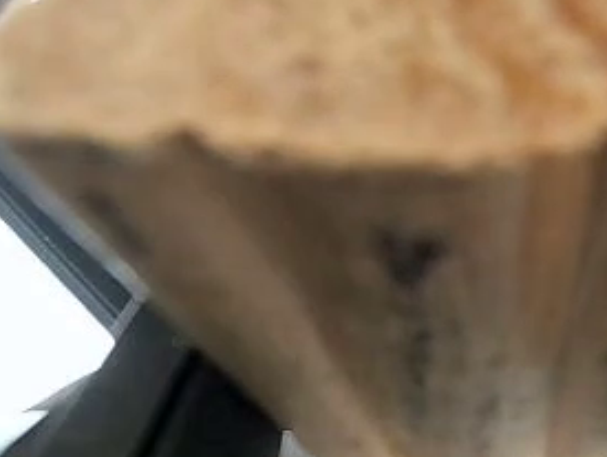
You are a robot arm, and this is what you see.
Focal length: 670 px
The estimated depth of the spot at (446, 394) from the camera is 0.063m.
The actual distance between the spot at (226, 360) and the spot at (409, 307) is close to 0.021m.
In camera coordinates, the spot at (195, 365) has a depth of 0.067m.
